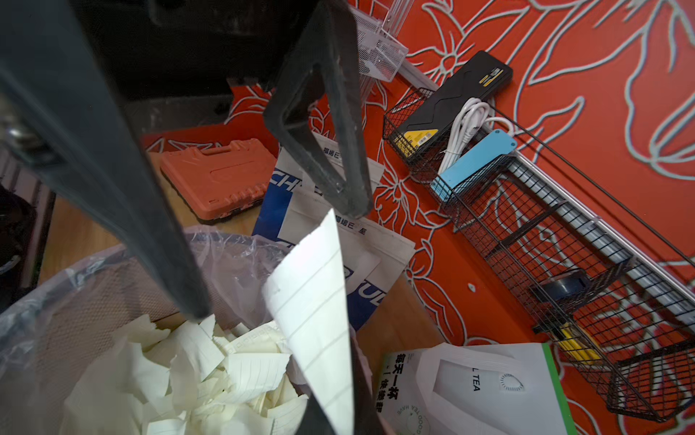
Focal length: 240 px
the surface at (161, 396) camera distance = 21.2 cm
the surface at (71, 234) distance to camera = 41.5 cm
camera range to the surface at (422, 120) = 53.1 cm
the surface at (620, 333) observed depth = 39.6 cm
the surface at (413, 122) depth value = 54.1 cm
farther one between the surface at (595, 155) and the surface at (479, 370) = The surface at (595, 155)
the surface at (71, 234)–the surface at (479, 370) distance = 68.9 cm
